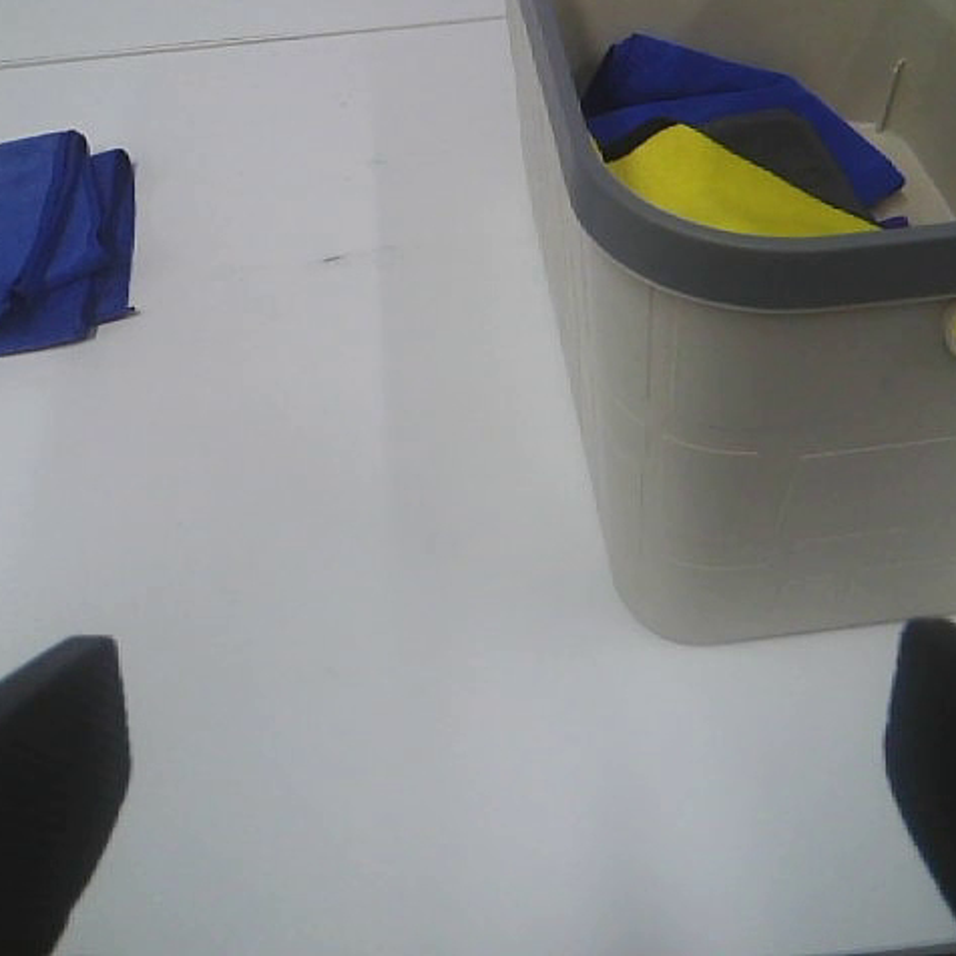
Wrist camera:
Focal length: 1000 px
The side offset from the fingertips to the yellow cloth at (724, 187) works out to 11.0 centimetres to the right.
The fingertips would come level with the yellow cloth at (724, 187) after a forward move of 36.8 centimetres.
